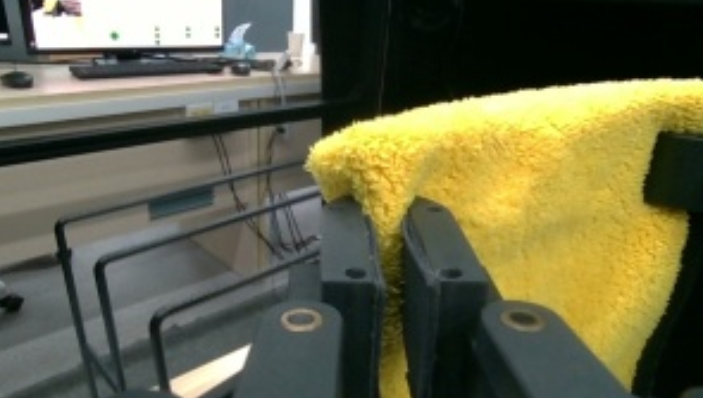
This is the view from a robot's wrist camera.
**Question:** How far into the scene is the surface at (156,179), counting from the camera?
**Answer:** 1.48 meters, roughly.

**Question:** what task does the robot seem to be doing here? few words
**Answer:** Handling a cloth with the gripper

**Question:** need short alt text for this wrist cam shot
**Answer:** Gripper jaws closed around a fluffy yellow cloth in an office setting.

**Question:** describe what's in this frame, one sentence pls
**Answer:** A dark gripper has a fuzzy yellow cloth between its jaws, with black wire racks to the left and a desk with a monitor and keyboard in the background.

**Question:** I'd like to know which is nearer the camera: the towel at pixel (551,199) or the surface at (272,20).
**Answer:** Closer: the towel at pixel (551,199)

